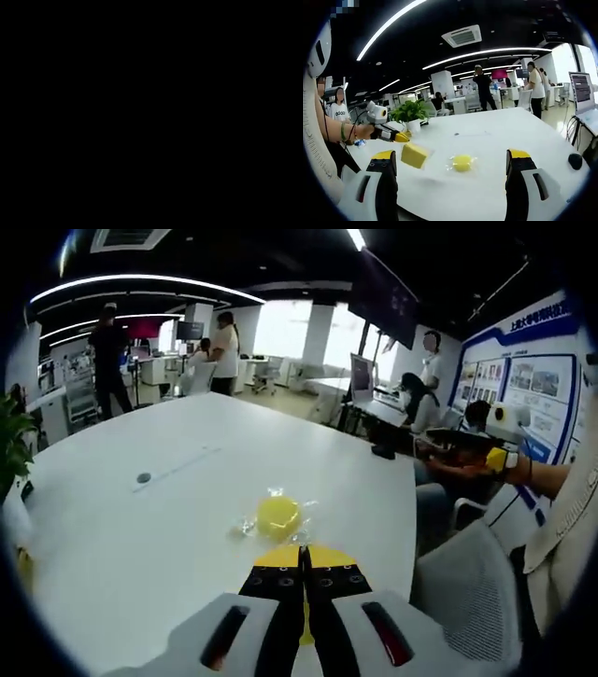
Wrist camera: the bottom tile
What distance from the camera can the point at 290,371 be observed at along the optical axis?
4909 mm

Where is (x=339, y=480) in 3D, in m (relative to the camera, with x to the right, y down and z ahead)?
(0.099, 0.073, 0.520)

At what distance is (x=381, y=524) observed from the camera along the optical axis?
39.3 cm

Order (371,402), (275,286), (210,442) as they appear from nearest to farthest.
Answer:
(210,442)
(371,402)
(275,286)

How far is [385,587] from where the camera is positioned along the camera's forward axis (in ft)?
0.838

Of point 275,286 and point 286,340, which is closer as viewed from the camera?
point 275,286

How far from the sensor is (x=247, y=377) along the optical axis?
441.0 cm

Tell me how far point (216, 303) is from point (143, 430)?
22.612 feet

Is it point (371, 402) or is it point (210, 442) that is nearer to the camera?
point (210, 442)

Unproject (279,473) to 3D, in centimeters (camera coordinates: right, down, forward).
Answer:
(-5.8, 5.1, 50.6)

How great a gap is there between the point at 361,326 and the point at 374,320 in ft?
13.963

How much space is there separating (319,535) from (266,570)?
293 millimetres

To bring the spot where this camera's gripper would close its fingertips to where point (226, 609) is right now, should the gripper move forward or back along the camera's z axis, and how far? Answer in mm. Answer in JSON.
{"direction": "back", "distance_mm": 79}

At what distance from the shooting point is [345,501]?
449mm

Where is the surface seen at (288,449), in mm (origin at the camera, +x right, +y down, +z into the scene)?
(-46, -14, 631)

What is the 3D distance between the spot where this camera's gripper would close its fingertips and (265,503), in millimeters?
237

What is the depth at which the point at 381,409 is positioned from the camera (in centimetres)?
96.2

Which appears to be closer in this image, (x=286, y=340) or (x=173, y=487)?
(x=173, y=487)

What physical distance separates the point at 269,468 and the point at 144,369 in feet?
19.668

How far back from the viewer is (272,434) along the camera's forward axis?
0.699m

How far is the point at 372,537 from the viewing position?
1.172 feet

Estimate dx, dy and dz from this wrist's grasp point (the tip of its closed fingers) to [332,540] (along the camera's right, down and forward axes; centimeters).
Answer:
(5.7, 11.3, 21.5)

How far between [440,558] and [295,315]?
577.2 centimetres

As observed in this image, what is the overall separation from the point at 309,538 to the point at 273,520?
0.256 feet

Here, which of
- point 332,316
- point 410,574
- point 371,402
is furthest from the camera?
point 332,316

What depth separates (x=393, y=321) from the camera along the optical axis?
74.7 cm

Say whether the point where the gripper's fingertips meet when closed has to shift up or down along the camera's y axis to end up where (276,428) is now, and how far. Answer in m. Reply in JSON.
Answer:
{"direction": "up", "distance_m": 0.147}
